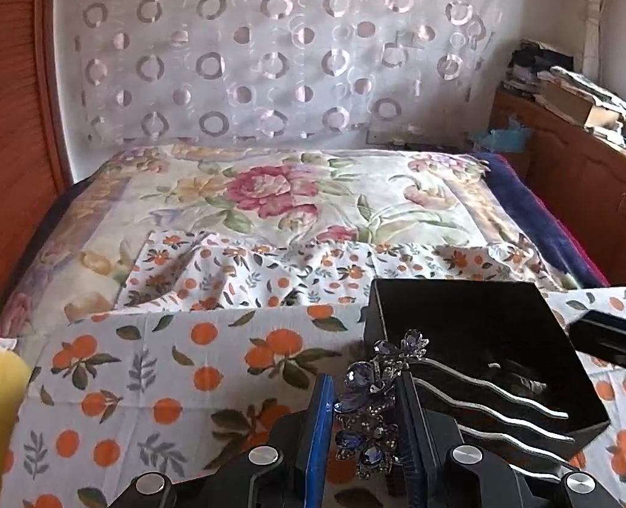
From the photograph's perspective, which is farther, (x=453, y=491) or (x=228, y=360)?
(x=228, y=360)

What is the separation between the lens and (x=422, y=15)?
5.321 ft

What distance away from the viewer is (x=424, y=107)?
192.7 cm

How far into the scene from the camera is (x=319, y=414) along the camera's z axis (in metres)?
0.090

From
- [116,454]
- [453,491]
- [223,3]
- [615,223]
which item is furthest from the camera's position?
[223,3]

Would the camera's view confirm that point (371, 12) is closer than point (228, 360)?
No

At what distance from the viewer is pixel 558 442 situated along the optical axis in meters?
0.143

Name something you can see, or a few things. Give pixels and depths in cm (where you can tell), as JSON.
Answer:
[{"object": "metal bangle", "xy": [515, 376]}, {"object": "purple jewelled hair comb", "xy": [375, 413], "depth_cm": 11.5}, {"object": "open black box", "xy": [493, 318], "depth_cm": 25.3}]

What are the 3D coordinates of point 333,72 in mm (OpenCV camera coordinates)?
(81, -962, 1811)

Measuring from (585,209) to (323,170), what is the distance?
116.3 centimetres

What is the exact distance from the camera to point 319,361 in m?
0.258

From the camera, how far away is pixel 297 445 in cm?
8.1

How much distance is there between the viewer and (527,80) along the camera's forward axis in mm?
1684

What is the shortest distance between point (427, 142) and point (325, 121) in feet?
1.980

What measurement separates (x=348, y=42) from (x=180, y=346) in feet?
6.168

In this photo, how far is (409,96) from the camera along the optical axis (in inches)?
74.71

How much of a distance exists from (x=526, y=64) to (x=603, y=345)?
2.178 m

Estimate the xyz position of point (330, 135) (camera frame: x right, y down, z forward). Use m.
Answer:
(0.085, -0.663, 2.019)
